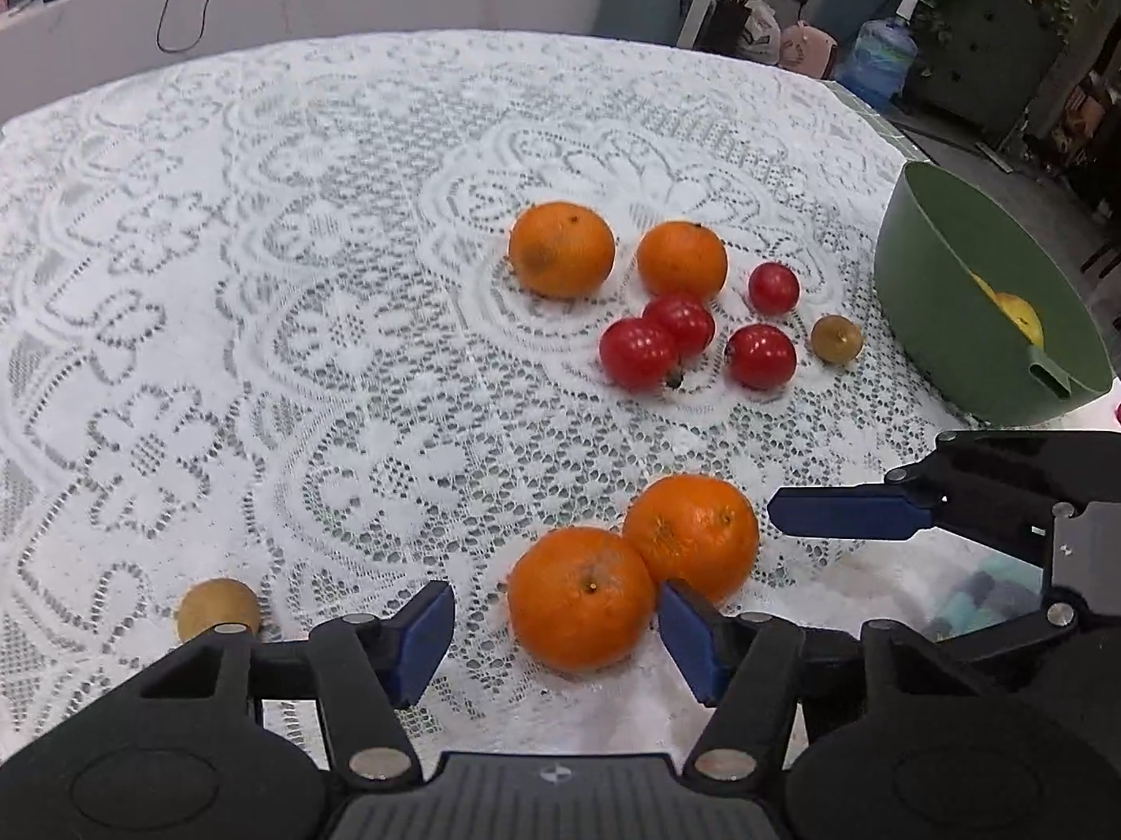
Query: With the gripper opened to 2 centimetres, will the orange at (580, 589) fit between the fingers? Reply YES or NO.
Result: NO
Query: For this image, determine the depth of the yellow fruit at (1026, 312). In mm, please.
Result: 288
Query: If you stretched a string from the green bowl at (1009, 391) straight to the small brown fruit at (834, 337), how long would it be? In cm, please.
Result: 11.1
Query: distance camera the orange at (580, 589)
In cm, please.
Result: 16.1
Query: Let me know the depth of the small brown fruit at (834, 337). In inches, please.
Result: 10.8
